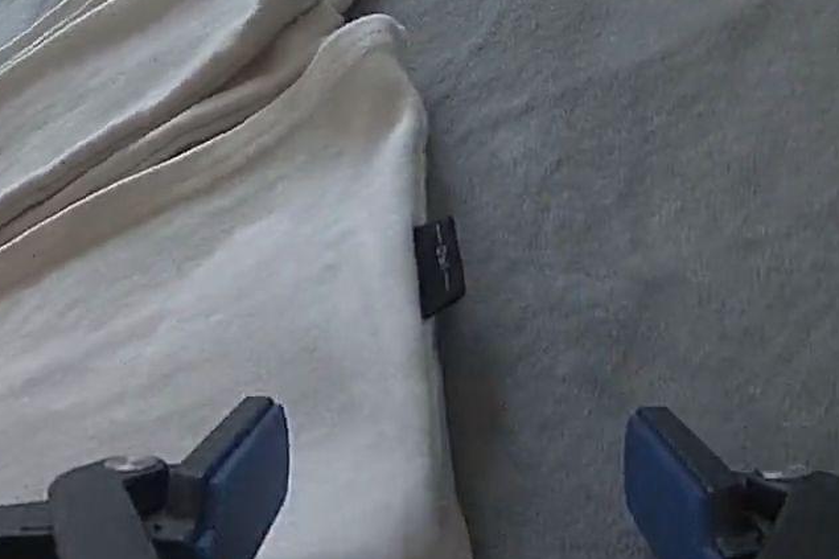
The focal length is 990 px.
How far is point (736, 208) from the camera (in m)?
0.187
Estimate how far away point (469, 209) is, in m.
0.221
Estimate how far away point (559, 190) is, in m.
0.212
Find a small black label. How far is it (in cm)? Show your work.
Location: (441, 283)
Edges: (436, 220), (443, 310)
Apparent size = √((443 - 436)² + (310 - 220)²) = 90 px
Real size ≈ 1.9 cm
Depth = focal length · real size / apparent size = 990 · 1.9 / 90 = 20.9 cm
